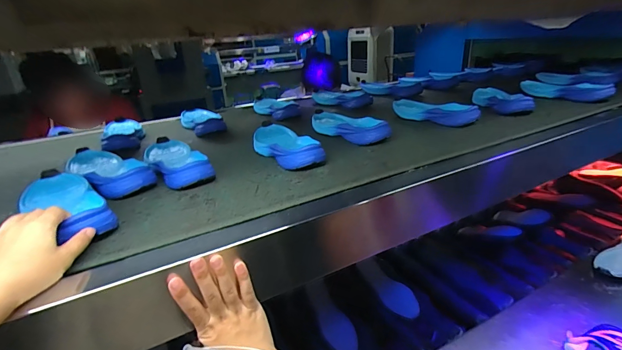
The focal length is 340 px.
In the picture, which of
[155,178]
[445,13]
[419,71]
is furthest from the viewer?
[419,71]

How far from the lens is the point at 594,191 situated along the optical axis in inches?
53.64

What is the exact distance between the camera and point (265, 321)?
394mm

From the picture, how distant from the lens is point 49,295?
331 millimetres

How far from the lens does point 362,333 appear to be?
0.826m

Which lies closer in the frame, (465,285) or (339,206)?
(339,206)

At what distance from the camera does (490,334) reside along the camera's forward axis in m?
0.730

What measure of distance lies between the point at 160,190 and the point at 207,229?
0.181 m

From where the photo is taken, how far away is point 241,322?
0.381 m

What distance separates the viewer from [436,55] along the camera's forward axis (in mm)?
1650

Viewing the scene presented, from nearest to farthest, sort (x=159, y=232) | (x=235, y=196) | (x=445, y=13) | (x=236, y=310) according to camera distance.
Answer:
(x=445, y=13) → (x=236, y=310) → (x=159, y=232) → (x=235, y=196)

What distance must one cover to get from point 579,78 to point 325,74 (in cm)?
92.3

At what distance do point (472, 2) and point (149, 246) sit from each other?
423mm

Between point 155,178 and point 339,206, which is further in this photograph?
point 155,178

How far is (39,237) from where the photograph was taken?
0.336 m

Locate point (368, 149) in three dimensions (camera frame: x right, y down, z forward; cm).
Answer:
(11.5, -5.2, 67.6)

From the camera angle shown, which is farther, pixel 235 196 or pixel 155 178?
pixel 155 178

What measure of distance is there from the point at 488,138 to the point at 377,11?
1.703 feet

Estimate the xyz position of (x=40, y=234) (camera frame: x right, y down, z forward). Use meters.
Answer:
(-0.272, 0.060, 0.338)

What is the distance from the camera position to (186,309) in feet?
1.185

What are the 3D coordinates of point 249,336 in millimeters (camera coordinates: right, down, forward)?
(-68, 181, 376)

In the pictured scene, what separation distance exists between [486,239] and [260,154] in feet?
2.870

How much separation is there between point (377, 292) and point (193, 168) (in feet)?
1.930
